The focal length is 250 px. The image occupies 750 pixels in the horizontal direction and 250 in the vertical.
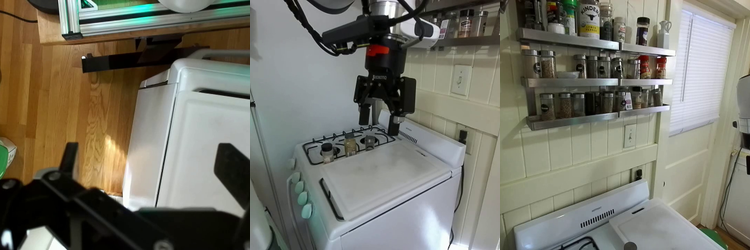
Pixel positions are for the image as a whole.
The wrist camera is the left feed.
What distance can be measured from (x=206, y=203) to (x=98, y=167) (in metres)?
0.970

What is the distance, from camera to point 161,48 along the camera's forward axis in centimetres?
97.9

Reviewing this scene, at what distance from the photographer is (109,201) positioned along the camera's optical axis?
91 millimetres

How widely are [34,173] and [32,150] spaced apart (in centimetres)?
12.5

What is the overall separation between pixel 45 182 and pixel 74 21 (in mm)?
432

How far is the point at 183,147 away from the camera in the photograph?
43.3 cm

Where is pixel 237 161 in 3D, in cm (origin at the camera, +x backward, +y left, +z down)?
(-14.3, -5.9, 1.9)

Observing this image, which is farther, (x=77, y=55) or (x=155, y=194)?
(x=77, y=55)

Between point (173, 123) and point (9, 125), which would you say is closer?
point (173, 123)

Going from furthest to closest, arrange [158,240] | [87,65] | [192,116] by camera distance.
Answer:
[87,65] > [192,116] > [158,240]

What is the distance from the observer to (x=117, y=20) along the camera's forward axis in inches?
18.96

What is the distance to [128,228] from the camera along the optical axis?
77mm

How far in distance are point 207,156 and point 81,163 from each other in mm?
1014

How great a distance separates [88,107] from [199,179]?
37.86 inches

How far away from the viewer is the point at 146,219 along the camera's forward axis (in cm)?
8.6

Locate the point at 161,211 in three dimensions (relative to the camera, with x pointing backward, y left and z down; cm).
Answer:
(-9.9, -1.4, 3.3)

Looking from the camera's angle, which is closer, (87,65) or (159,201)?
(159,201)

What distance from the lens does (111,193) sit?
1.391 metres

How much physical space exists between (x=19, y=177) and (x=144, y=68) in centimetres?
89.6

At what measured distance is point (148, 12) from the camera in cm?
48.1

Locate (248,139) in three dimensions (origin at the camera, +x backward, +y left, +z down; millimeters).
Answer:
(-438, -199, 24)

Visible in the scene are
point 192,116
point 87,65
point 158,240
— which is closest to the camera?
point 158,240

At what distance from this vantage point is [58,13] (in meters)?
0.509
